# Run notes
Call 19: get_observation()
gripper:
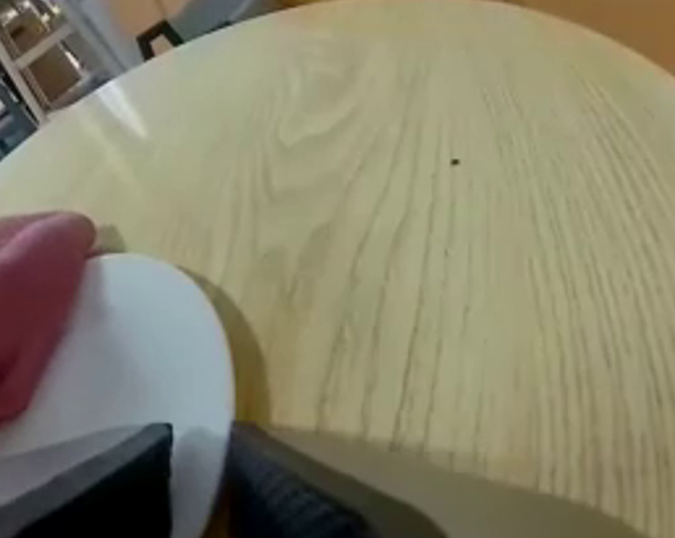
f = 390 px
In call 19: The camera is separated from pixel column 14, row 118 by 166.1 cm.
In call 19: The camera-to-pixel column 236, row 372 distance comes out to 12.9 cm.
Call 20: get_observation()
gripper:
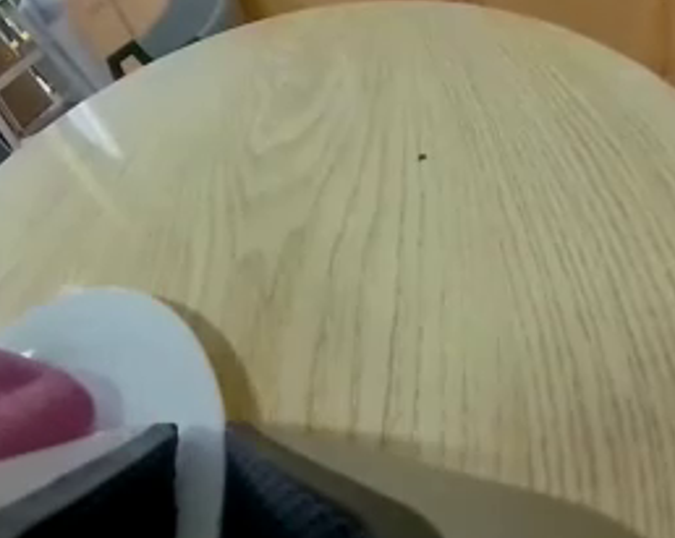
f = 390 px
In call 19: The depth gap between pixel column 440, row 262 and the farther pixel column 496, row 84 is 5.0 cm.
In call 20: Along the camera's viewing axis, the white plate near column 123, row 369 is 12.9 cm out.
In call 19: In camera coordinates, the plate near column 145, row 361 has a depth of 12.5 cm.
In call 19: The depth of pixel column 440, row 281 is 13.6 cm.
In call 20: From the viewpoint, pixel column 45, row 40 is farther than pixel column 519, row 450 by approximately 126.2 cm.
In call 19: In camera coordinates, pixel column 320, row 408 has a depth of 11.8 cm.
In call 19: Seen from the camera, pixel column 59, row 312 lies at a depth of 14.2 cm.
